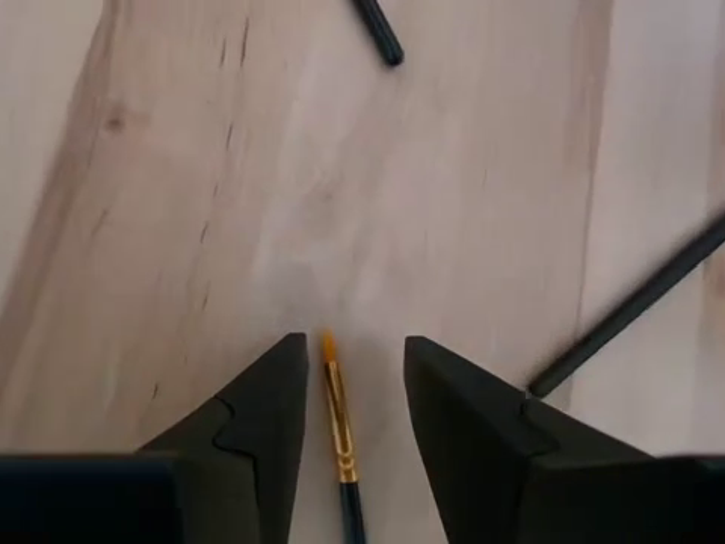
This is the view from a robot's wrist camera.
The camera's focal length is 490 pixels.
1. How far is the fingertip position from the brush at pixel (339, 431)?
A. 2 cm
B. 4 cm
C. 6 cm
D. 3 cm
A
